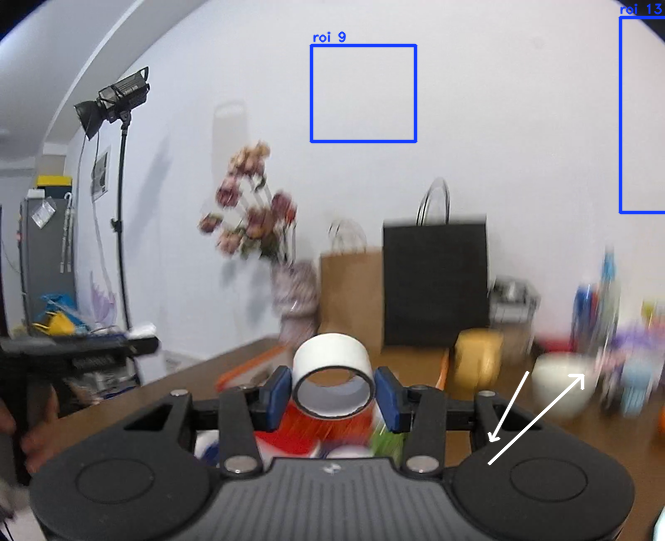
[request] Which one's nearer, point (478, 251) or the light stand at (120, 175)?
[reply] point (478, 251)
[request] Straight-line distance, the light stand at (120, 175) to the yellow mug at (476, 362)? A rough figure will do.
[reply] 49 in
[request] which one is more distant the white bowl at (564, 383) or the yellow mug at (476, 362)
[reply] the yellow mug
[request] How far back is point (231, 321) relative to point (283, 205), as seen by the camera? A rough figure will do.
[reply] 16 in
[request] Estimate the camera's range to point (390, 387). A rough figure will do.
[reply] 4 in
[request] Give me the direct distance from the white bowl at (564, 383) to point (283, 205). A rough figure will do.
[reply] 28 in
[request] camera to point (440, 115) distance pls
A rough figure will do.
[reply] 28 in
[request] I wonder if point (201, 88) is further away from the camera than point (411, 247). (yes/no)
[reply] yes
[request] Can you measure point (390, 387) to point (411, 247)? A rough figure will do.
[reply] 25 in
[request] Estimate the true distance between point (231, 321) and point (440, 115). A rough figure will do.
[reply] 40 in
